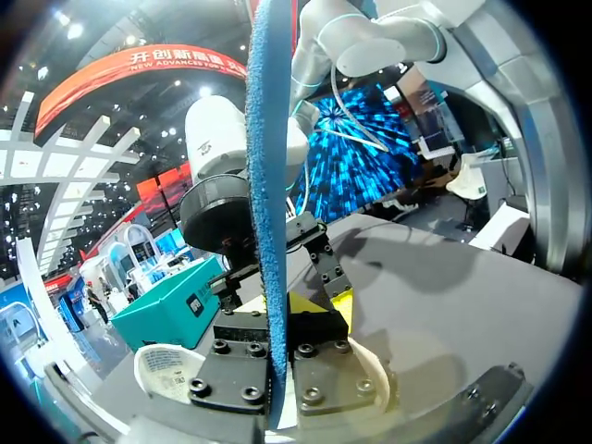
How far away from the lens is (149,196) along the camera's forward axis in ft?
17.854

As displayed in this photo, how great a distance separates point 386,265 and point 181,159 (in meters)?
7.011

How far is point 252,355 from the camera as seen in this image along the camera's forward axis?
0.061m

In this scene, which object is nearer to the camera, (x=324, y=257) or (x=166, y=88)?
(x=324, y=257)

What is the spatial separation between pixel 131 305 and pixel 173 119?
226.92 inches

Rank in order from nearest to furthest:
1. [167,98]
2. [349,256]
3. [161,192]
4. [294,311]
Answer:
[294,311] < [349,256] < [167,98] < [161,192]

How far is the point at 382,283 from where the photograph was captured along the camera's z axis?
0.316m

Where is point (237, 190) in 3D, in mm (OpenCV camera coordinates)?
(-37, -22, 134)

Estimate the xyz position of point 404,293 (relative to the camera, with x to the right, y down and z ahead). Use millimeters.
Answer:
(182, 115, 257)

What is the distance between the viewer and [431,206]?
2.254 meters

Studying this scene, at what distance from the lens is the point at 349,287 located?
0.469ft

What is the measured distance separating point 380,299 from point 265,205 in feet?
1.003

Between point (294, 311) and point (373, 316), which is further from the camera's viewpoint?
point (373, 316)

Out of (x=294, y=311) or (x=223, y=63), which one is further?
(x=223, y=63)

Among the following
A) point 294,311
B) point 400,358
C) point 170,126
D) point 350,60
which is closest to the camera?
point 294,311

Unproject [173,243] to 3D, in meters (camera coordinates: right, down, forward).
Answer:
(-3.722, 0.716, 5.473)

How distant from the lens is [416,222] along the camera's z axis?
83.20 inches

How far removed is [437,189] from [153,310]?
3660 millimetres

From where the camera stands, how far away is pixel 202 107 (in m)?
0.245

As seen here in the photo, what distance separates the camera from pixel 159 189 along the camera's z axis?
5.571 metres

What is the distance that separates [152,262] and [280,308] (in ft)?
19.227

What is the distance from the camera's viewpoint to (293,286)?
0.494m

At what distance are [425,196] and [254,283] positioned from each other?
326.8 cm
